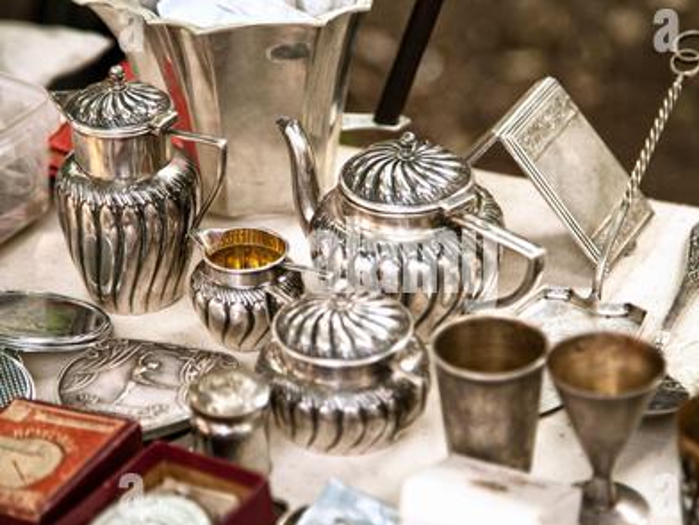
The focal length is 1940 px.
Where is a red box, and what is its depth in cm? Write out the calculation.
Location: (189, 474)
Edges: (59, 520), (270, 493)
Apparent span = sqrt((270 - 59)**2 + (520 - 493)**2) = 213 px
True span ~ 11.9 cm
Depth = focal length * true span / apparent span = 1940 * 11.9 / 213 = 108.4 cm
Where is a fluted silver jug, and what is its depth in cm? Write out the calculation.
Location: (131, 193)
Edges: (118, 66), (141, 313)
Apparent span = sqrt((141 - 118)**2 + (313 - 66)**2) = 248 px
True span ~ 16.4 cm
Depth = focal length * true span / apparent span = 1940 * 16.4 / 248 = 128.3 cm
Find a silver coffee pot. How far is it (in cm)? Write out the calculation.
Location: (407, 225)
Edges: (279, 125), (528, 290)
Apparent span = sqrt((528 - 279)**2 + (290 - 125)**2) = 299 px
True span ~ 19.3 cm
Depth = focal length * true span / apparent span = 1940 * 19.3 / 299 = 125.2 cm
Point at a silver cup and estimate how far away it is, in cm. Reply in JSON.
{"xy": [607, 418], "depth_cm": 106.3}
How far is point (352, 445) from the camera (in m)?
1.182
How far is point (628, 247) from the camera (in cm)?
141.0
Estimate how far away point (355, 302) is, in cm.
116.9
